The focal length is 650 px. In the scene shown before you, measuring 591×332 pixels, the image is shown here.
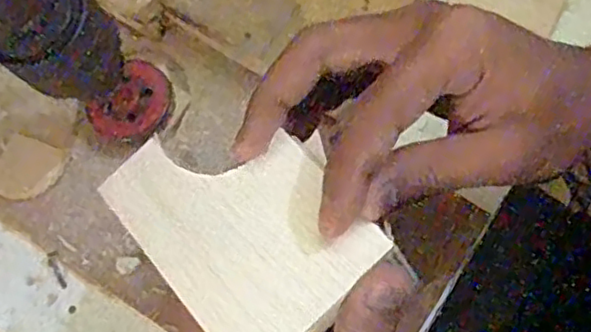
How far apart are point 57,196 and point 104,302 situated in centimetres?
7.0

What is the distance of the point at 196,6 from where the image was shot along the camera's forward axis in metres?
0.378

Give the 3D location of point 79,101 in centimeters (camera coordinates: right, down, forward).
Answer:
(-13.1, -3.9, 40.3)

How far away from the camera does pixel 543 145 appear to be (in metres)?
0.234

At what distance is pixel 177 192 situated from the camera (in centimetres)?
25.5

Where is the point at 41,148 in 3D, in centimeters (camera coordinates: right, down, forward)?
(-15.4, -1.1, 40.5)

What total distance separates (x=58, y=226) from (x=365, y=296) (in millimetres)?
236

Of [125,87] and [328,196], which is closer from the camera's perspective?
[328,196]

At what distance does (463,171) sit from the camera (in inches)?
9.23

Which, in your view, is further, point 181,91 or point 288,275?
point 181,91

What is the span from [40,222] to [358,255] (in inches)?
9.58

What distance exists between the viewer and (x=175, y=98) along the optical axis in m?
0.401

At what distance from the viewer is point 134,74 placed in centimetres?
40.0

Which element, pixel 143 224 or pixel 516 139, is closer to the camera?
pixel 516 139

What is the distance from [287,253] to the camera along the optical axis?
0.236 metres

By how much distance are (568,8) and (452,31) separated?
17.6 centimetres

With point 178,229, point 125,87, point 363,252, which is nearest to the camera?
point 363,252

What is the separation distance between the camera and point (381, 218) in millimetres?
232

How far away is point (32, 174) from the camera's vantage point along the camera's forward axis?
0.403 m

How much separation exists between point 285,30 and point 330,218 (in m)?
0.167

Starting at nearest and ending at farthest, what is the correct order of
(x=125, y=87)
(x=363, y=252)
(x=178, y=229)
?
1. (x=363, y=252)
2. (x=178, y=229)
3. (x=125, y=87)

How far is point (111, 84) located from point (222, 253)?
0.195 m

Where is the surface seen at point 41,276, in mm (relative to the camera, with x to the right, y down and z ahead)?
(-148, 65, 390)
